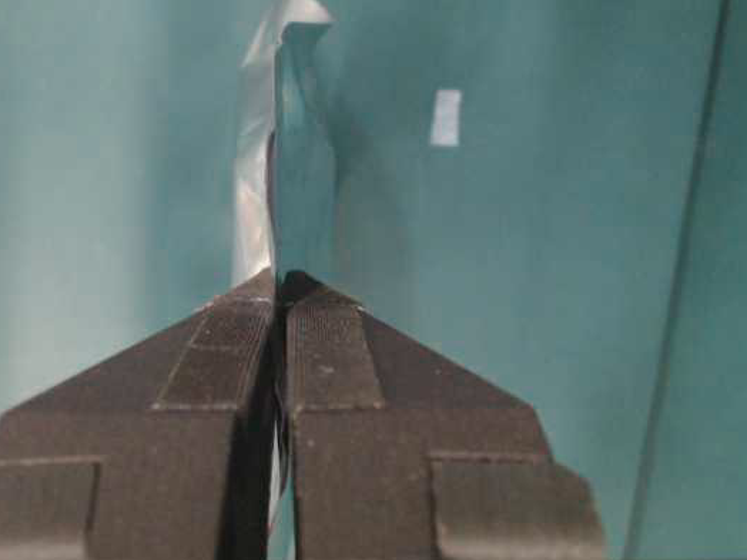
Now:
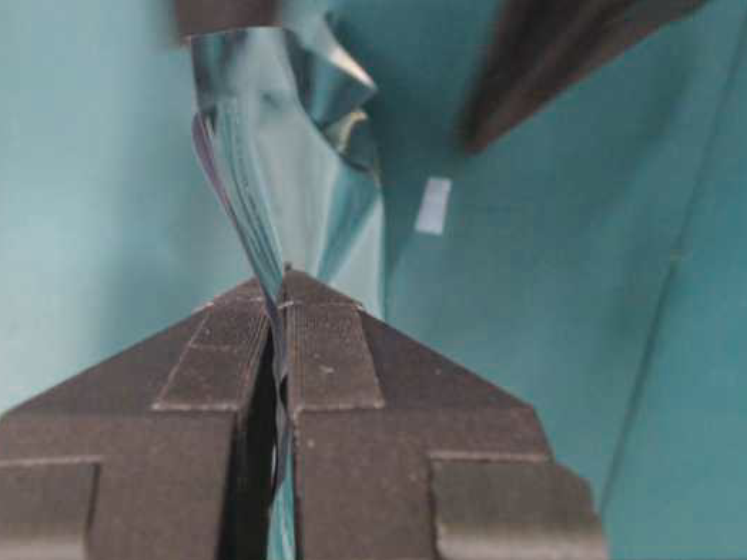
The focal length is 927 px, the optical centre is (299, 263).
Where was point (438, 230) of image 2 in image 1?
[453, 142]
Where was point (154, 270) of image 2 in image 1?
[182, 207]
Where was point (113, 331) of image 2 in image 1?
[150, 270]
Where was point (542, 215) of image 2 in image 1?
[556, 118]
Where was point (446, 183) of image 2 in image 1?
[456, 94]
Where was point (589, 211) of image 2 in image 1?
[604, 109]
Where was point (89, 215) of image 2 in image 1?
[116, 160]
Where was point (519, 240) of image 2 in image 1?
[536, 145]
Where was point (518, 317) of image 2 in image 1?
[544, 224]
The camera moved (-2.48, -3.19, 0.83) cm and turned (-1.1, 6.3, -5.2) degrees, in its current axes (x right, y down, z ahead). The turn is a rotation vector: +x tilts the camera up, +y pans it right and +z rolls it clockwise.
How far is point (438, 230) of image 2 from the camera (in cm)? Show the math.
Match in image 1: (453, 142)
Lens distortion: small
Corrected for the turn = (453, 142) rotated by (1.1, -6.3, 5.2) degrees = (361, 135)
Disparity in y = 135 - 230 = -95 px
Pixels from centre = 135 - 263 = -128 px
Depth = (focal length × move down - pixels from centre × move ahead) / disparity = (927 × (-3.19) - (-128) × 0.83) / (-95) = (-2957.13 - (-106.24)) / (-95) = -2850.89 / (-95) = 30.0 cm
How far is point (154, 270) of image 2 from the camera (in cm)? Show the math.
Match in image 1: (182, 207)
Lens distortion: small
Corrected for the turn = (182, 207) rotated by (1.1, -6.3, 5.2) degrees = (83, 173)
Disparity in y = 173 - 270 = -97 px
Pixels from centre = 173 - 263 = -90 px
Depth = (focal length × move down - pixels from centre × move ahead) / disparity = (927 × (-3.19) - (-90) × 0.83) / (-97) = (-2957.13 - (-74.7)) / (-97) = -2882.43 / (-97) = 29.7 cm
